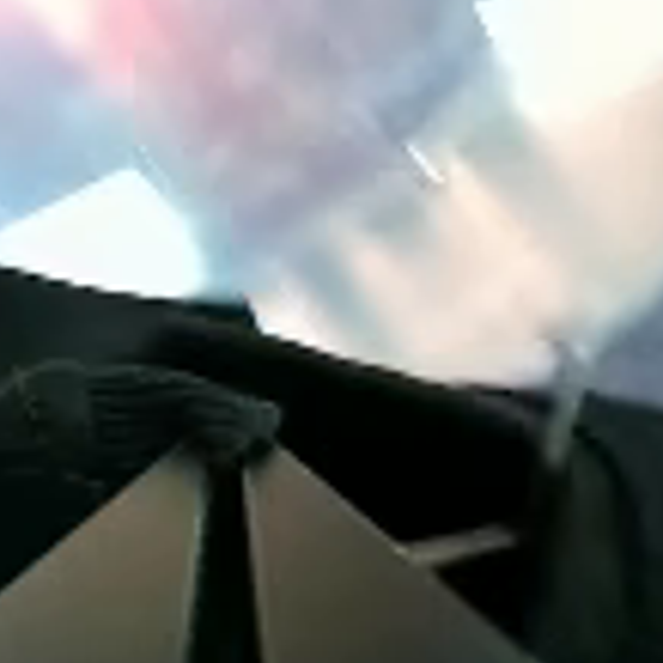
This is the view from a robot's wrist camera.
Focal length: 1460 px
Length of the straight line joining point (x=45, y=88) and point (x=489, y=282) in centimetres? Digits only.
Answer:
26
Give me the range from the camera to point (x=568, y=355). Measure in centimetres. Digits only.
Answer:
80
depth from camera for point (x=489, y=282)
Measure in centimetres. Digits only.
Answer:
80
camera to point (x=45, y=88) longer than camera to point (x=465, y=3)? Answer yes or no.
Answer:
no
